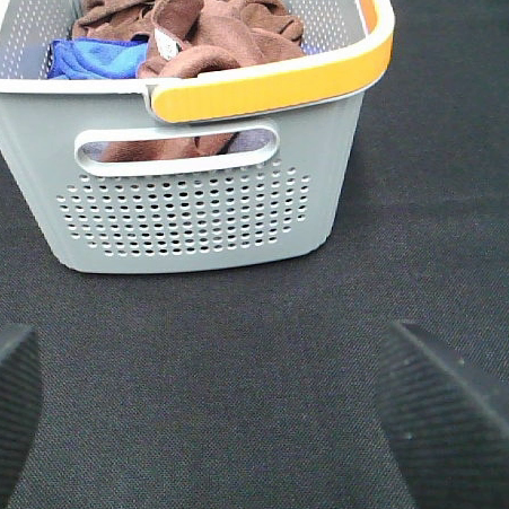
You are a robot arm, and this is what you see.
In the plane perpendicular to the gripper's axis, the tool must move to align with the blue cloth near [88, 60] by 10 centimetres to the left and 3 centimetres up.
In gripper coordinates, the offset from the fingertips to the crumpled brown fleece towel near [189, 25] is 1 centimetre to the left, 6 centimetres up and 41 centimetres forward.
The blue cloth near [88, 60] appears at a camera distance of 50 centimetres.
